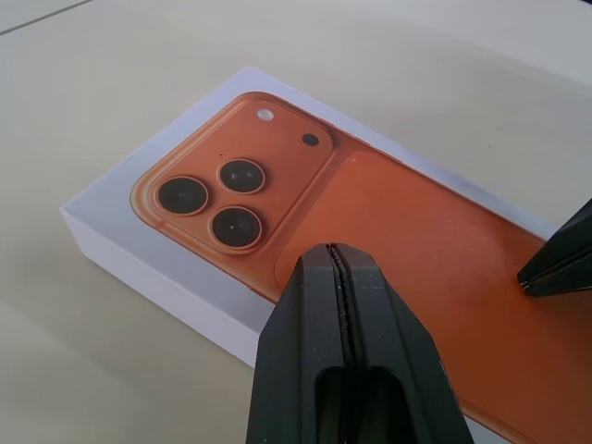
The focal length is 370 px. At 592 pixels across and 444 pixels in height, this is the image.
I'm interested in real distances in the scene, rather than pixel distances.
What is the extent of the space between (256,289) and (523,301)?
0.082 m

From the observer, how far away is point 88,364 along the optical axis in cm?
10.7

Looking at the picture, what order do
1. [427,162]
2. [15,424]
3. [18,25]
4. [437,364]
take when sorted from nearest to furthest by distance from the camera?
[437,364] < [15,424] < [427,162] < [18,25]

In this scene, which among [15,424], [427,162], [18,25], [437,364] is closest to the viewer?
[437,364]

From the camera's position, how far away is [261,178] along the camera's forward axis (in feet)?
0.393

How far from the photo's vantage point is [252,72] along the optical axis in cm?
15.4

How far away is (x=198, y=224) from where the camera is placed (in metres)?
0.106

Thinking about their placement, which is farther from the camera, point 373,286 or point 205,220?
point 205,220

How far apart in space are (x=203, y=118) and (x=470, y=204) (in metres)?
0.101

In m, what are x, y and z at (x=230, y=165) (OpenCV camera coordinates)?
(-0.021, -0.019, 0.120)

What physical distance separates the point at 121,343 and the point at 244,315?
0.154 feet

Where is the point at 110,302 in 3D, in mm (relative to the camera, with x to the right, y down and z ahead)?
(-61, 26, 119)

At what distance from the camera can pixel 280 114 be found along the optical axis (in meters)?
0.140

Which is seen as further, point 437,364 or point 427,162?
point 427,162

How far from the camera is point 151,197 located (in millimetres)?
108

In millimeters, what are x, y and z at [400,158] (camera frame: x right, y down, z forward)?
(40, -25, 140)

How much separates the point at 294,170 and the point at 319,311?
0.224ft

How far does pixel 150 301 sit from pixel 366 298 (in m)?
0.082

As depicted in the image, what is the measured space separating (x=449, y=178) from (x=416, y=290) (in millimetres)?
55

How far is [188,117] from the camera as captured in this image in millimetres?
130

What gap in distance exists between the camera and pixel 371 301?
0.069m

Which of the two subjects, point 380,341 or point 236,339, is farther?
point 236,339

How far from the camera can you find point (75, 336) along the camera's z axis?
111 millimetres
